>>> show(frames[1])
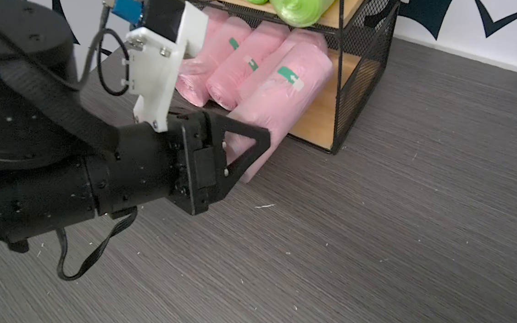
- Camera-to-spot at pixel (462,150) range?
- approximately 36.2 cm
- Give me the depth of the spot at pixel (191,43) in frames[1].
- approximately 23.2 cm
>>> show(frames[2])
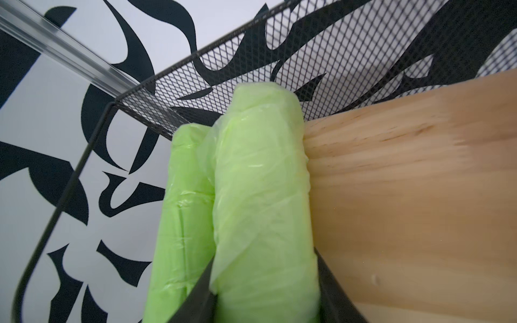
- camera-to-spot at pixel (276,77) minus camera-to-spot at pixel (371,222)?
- approximately 18.3 cm
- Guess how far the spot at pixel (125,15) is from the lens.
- approximately 23.0 cm
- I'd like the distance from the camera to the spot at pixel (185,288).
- approximately 9.7 cm
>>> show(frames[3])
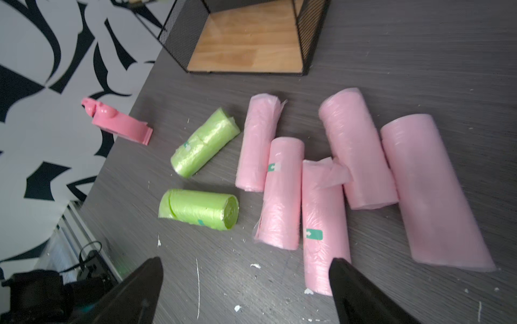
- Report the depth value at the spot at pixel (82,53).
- approximately 46.5 cm
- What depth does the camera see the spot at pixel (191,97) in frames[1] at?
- approximately 46.2 cm
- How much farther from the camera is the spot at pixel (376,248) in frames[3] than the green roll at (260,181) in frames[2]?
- 13.2 cm
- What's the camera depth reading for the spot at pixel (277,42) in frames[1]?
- approximately 44.3 cm
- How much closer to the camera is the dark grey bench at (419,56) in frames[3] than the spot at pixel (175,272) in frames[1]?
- 9.5 cm
